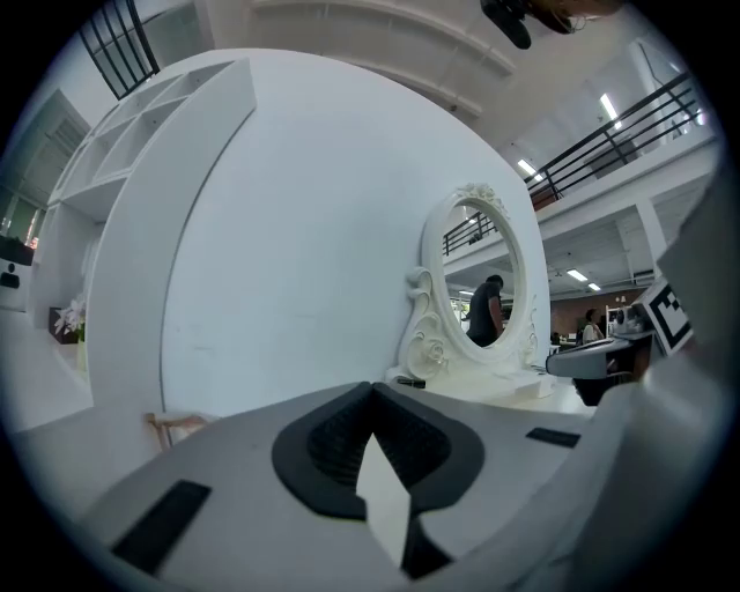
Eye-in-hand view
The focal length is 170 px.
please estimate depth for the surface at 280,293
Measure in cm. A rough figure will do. I'd estimate 43 centimetres.
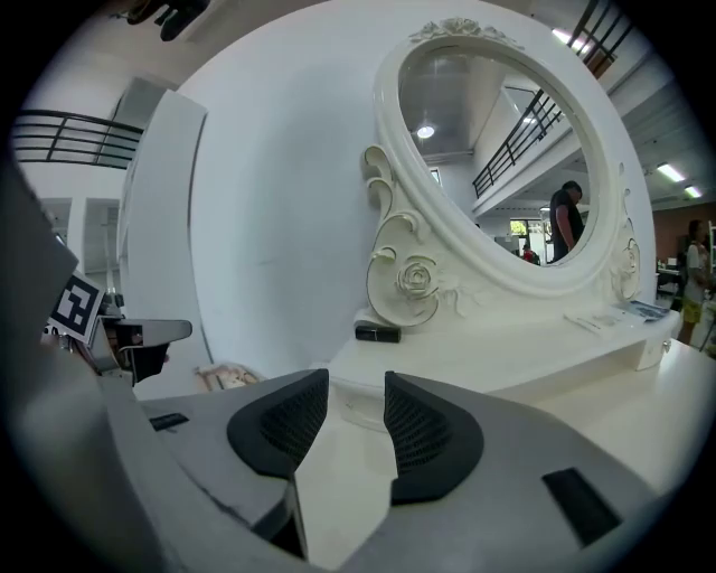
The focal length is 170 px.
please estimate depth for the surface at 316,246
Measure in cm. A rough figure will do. I'd estimate 35 centimetres.
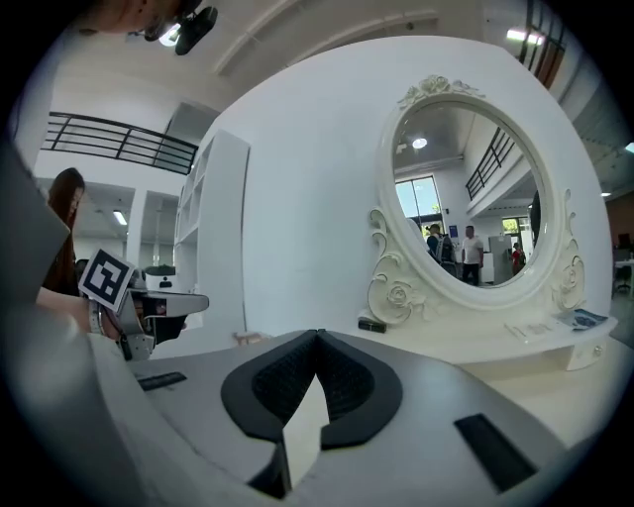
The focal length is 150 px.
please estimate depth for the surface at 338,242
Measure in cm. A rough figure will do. I'd estimate 49 centimetres.
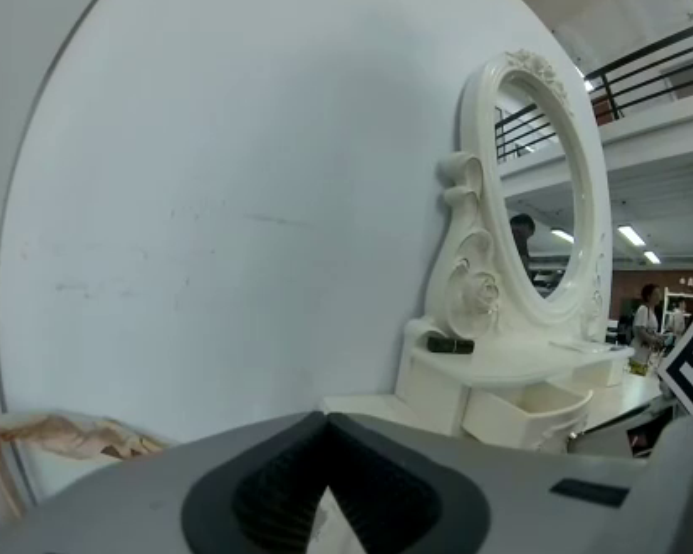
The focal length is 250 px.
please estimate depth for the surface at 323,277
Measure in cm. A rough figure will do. I'd estimate 36 centimetres.
